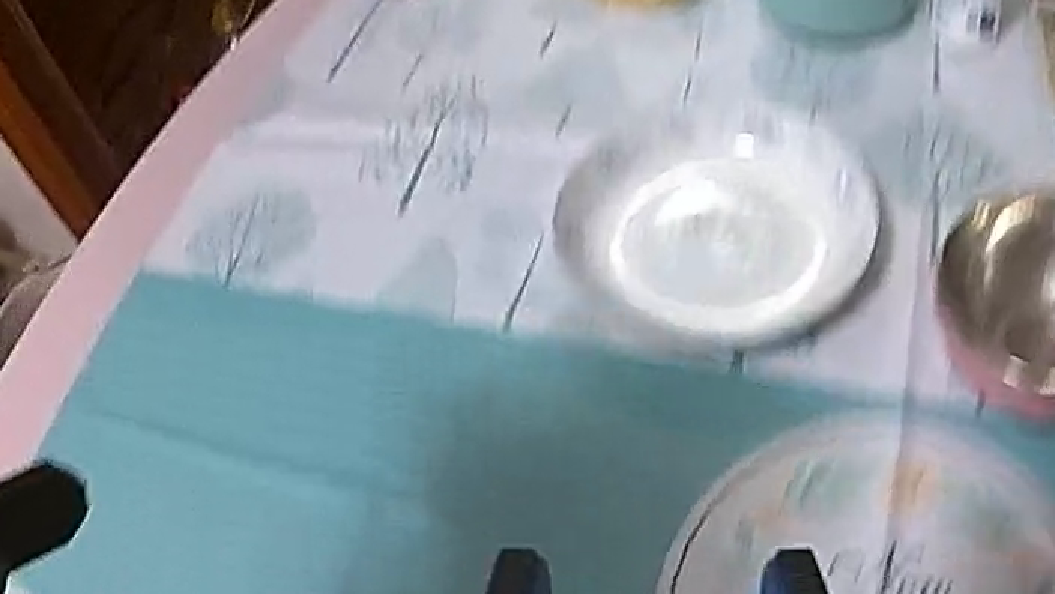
### Hey, how wide's the white deep plate near [720, 233]? Tell me briefly.
The white deep plate near [720, 233]: about 17.9 cm.

### What is the depth value of the white deep plate near [720, 233]? Tell me briefly.
It's 51.9 cm away.

### How far is the smaller steel bowl near [1054, 301] from where the picture was taken? Tell me briefly.
It's 43.2 cm away.

